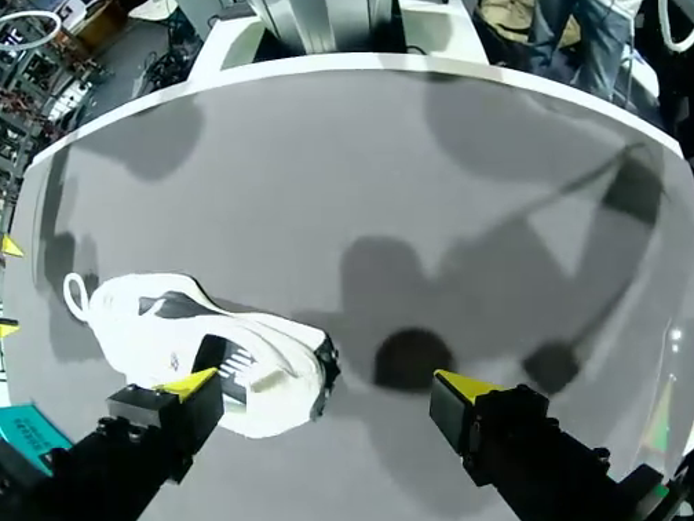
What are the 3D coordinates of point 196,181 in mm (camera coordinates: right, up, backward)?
(-179, 96, -307)

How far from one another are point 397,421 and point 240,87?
1.443ft

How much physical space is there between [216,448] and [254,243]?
23.3 cm

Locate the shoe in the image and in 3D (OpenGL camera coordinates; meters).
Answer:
(185, 341), at (-0.117, -0.058, -0.183)

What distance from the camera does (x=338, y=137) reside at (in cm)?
29.5

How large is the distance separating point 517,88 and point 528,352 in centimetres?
32.4

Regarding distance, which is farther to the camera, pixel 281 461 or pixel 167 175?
pixel 167 175

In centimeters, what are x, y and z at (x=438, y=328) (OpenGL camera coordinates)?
(8.3, -6.1, -25.0)

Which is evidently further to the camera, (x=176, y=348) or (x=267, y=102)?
(x=267, y=102)

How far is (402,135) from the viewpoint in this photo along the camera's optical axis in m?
0.288

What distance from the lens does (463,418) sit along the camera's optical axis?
3.03 inches

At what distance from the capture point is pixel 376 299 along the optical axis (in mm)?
261

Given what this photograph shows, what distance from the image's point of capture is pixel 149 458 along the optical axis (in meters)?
0.046

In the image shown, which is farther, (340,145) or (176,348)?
(340,145)

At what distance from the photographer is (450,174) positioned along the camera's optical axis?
10.81 inches

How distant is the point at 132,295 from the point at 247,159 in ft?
0.629

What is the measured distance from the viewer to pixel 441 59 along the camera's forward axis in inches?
12.38

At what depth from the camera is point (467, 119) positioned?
0.285 meters
